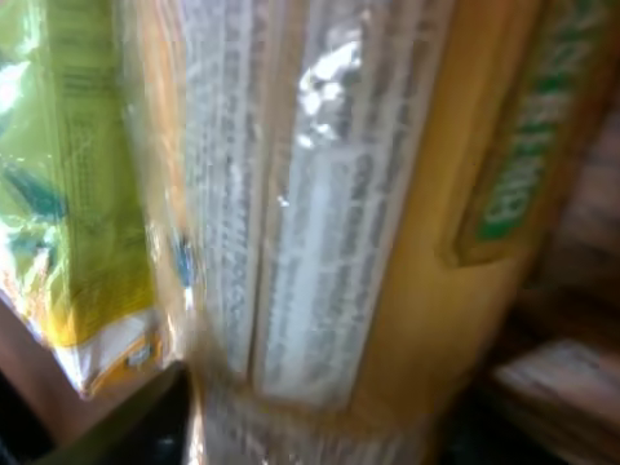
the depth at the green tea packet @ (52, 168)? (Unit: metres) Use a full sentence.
As far as I can tell, the green tea packet @ (52, 168) is 0.087 metres from the camera.
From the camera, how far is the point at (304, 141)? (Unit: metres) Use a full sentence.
From the viewpoint of this photo, the point at (304, 141) is 0.053 metres away.
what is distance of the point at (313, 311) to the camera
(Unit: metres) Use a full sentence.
The point at (313, 311) is at a depth of 0.063 metres.
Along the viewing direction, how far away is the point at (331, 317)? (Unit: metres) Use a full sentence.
The point at (331, 317) has a depth from the camera of 0.063 metres.
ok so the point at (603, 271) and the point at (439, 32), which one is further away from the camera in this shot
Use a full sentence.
Between the point at (439, 32) and the point at (603, 271), the one that lies farther from the camera is the point at (603, 271).
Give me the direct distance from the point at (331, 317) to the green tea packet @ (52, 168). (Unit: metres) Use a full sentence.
distance from the point at (331, 317) to the green tea packet @ (52, 168) is roughly 0.068 metres
